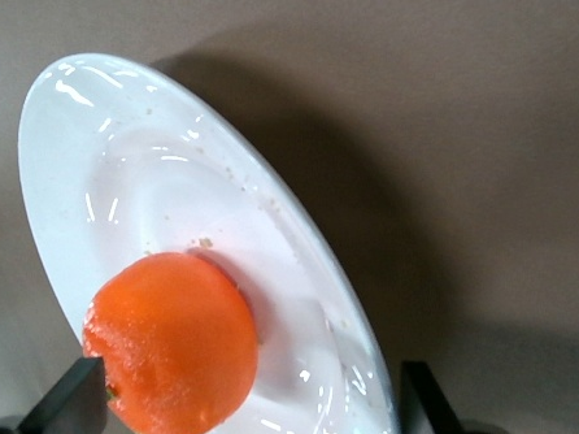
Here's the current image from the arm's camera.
Prompt: hand right of the orange at (170, 326)? (Y/N)
Response: Y.

Prompt: Which horizontal side of the white plate at (135, 170) does the robot's hand occupy in the photo?
Response: Right.

Prompt: If the robot picked up the orange at (170, 326), which way would it have to carry it in the image to reach the white plate at (135, 170), down or up?
Response: Up.

